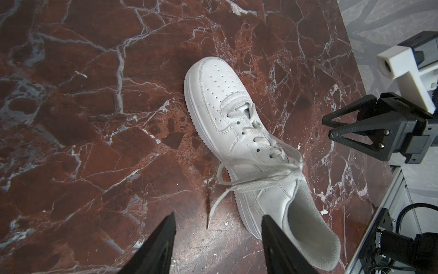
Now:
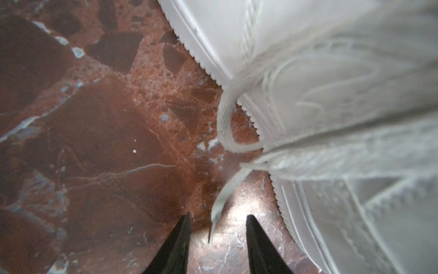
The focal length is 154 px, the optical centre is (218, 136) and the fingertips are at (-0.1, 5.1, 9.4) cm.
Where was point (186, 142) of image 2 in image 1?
[199, 179]
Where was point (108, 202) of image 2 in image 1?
[164, 209]
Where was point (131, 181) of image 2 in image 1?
[175, 198]
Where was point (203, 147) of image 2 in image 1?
[206, 181]
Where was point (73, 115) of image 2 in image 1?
[153, 168]
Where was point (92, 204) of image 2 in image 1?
[157, 210]
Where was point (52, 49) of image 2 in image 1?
[148, 140]
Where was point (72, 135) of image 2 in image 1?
[152, 177]
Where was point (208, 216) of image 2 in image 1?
[207, 215]
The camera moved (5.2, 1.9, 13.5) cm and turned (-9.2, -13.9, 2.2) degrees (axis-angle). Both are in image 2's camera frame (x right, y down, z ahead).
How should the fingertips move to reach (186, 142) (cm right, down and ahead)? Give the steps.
In image 1: (199, 179)
Lens distortion: small
Without the rotation = (199, 179) rotated by (9.2, 13.9, -2.2) degrees = (238, 153)
Disparity in x = 238 − 186 = 52 px
Pixels from centre = 238 − 218 = 20 px
Depth = (focal length × move right − pixels from centre × move ahead) / disparity = (154 × 5.2 − 20 × 13.5) / 52 = (800.8 − 270) / 52 = 530.8 / 52 = 10.2 cm
Right of the camera = (x − centre x) × depth / focal length = (186 − 218) × 10.2 / 154 = -2.1 cm
Down from the camera = (y − centre y) × depth / focal length = (142 − 136) × 10.2 / 154 = 0.4 cm
Offset = (right, down, depth) − fingertips = (-2.1, 0.4, 10.2) − (-0.1, 5.1, 9.4) = (-2.0, -4.7, 0.8) cm
Would closing now pinch that exact spot? no
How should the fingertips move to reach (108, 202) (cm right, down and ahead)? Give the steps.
In image 1: (164, 209)
Lens distortion: small
Without the rotation = (164, 209) rotated by (9.2, 13.9, -2.2) degrees = (207, 179)
Disparity in x = 207 − 108 = 99 px
Pixels from centre = 207 − 218 = -11 px
Depth = (focal length × move right − pixels from centre × move ahead) / disparity = (154 × 5.2 − (-11) × 13.5) / 99 = (800.8 − (-148.5)) / 99 = 949.3 / 99 = 9.6 cm
Right of the camera ≈ -6.9 cm
Down from the camera ≈ 3.9 cm
Offset = (right, down, depth) − fingertips = (-6.9, 3.9, 9.6) − (-0.1, 5.1, 9.4) = (-6.8, -1.2, 0.2) cm
Would closing now pinch that exact spot? no
